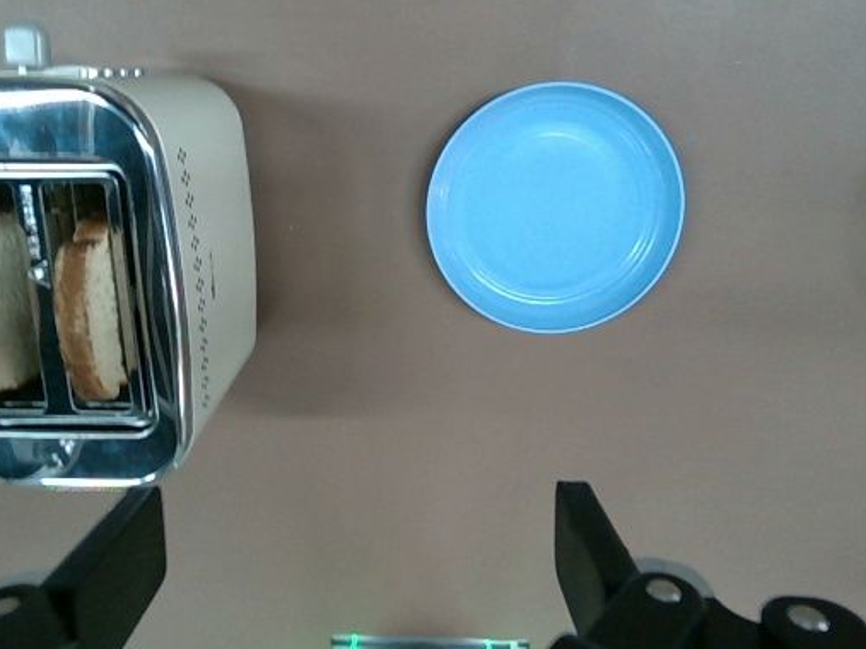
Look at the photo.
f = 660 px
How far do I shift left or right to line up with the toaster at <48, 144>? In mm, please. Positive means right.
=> -179
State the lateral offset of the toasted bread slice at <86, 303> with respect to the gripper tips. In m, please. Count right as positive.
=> -0.154
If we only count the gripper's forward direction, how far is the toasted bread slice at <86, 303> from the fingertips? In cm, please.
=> 17.7
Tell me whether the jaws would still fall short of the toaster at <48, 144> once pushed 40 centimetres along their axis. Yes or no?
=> No
